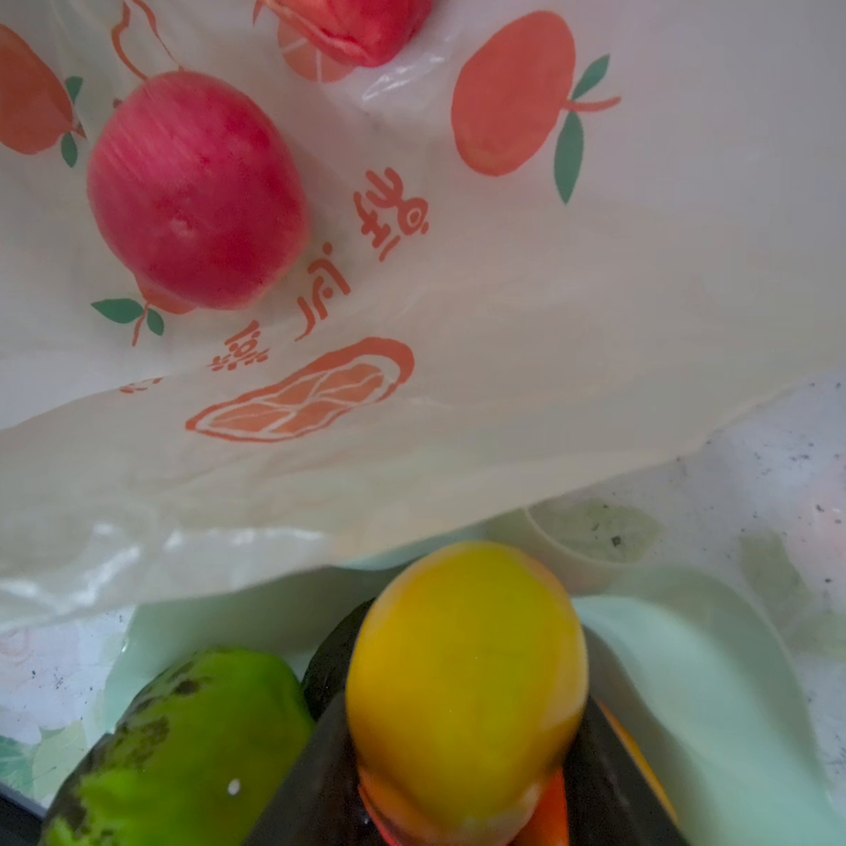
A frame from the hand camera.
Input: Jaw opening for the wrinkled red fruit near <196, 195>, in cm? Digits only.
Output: 5.8
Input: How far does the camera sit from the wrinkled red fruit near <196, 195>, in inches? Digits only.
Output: 5.1
